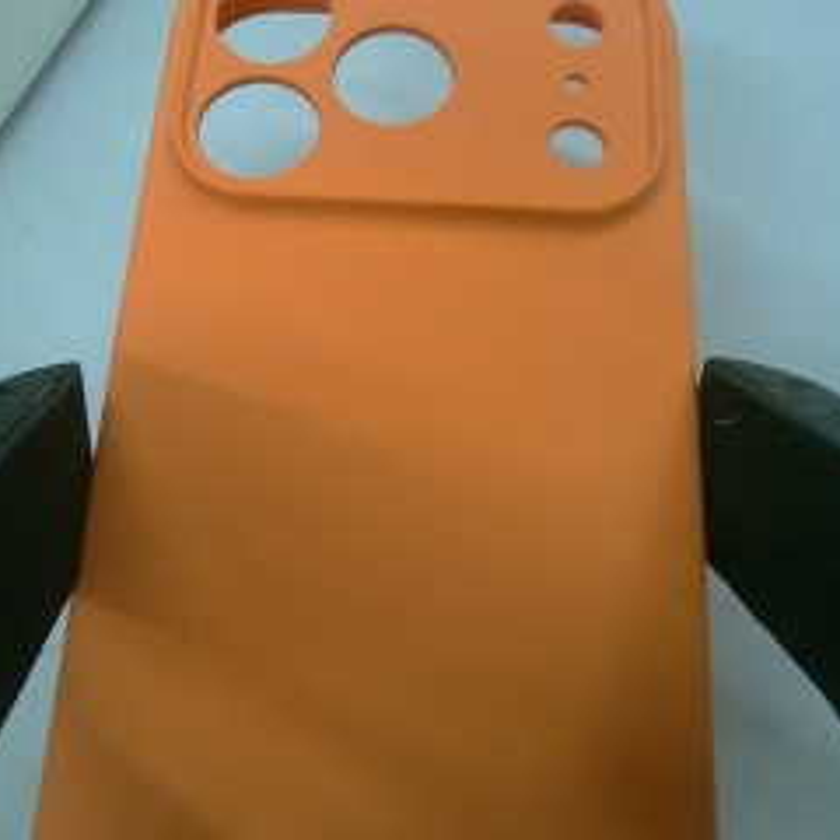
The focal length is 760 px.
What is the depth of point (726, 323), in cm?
13.3
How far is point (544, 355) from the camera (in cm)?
8.9
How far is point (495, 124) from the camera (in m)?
0.095
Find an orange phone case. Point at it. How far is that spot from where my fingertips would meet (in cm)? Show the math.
Where the fingertips would meet: pixel (395, 464), depth ≈ 11.2 cm
Orange phone case: pixel (383, 656), depth ≈ 8.3 cm
Forward = object depth - fingertip depth = 8.3 - 11.2 = -2.9 cm
Right of the fingertips ≈ -0.4 cm
Down from the fingertips ≈ 1.9 cm
Total distance = sqrt(forward^2 + right^2 + down^2) = sqrt((-2.9)^2 + (-0.4)^2 + 1.9^2) = 3.5 cm
